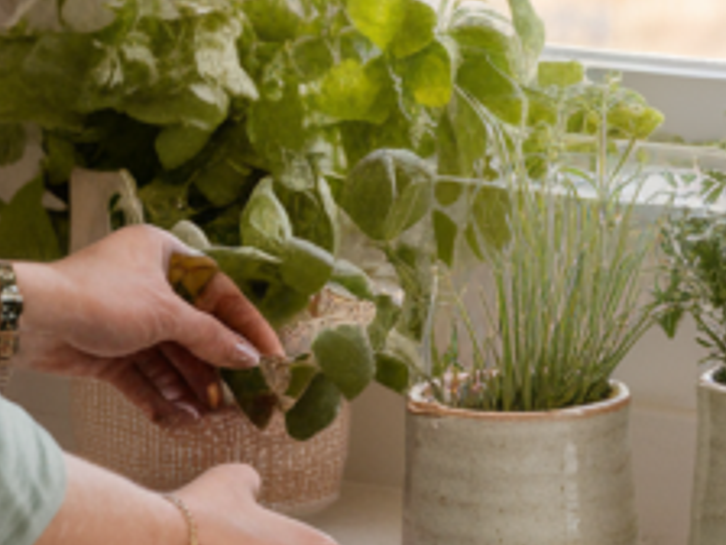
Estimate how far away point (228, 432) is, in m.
1.519
